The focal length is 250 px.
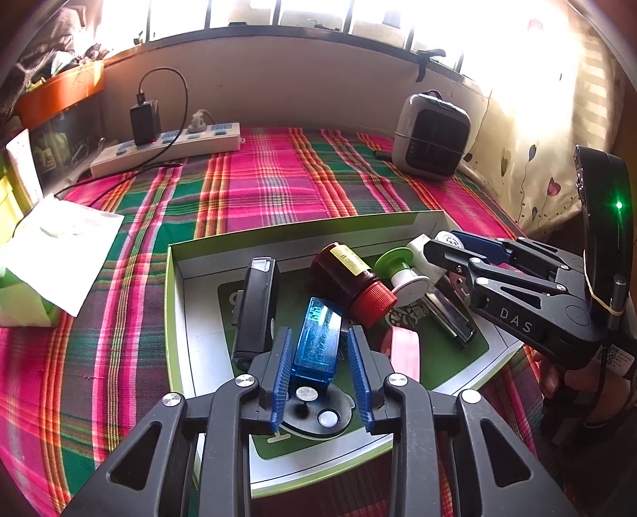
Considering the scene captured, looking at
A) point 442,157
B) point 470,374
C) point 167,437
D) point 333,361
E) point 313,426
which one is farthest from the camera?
point 442,157

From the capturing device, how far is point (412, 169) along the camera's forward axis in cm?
33.8

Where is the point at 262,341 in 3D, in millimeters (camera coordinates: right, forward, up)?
(-27, 116, -35)

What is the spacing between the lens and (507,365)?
0.496 feet

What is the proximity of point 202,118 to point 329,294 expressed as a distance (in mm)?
376

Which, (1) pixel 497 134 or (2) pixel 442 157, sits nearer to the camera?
(2) pixel 442 157

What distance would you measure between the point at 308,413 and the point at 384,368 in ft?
0.141

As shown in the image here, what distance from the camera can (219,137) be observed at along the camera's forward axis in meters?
0.294

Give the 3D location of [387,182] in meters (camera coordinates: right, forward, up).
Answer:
(0.094, 0.308, 0.119)

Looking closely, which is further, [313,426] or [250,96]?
[250,96]

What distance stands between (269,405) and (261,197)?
210 mm

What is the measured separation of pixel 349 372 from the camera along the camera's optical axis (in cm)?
13.8

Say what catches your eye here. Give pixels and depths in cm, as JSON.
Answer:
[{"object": "red cap", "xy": [374, 304], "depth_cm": 14.2}, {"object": "green-rimmed box", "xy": [175, 318], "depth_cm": 12.2}]

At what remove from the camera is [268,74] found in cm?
36.0

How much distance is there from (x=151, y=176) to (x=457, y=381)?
39.4 cm

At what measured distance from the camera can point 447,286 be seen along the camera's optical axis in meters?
0.197

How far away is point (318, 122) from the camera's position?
0.449 meters

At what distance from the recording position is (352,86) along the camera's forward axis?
1.301 ft
